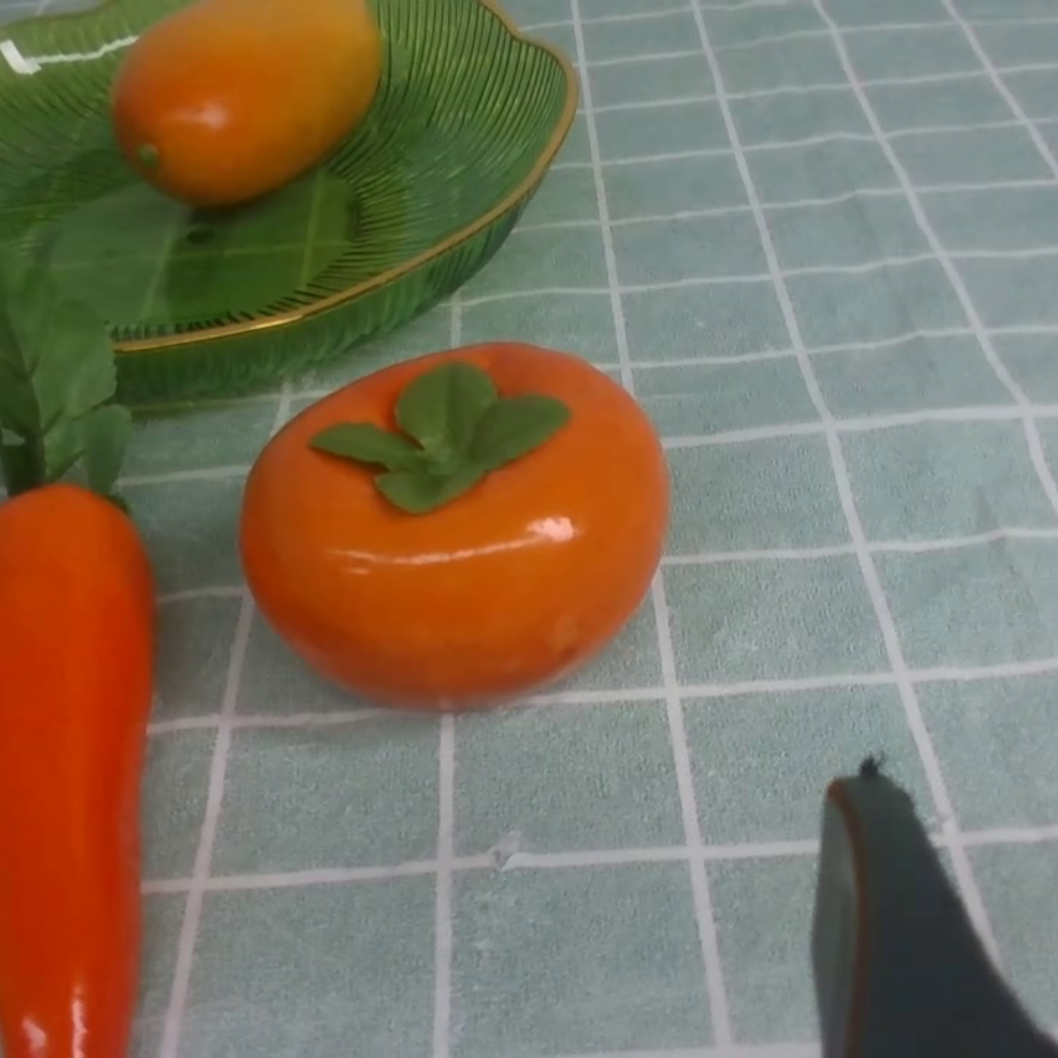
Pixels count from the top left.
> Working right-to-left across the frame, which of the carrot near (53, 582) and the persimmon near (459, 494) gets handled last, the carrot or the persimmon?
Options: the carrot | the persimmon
the carrot
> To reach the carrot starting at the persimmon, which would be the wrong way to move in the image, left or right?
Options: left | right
right
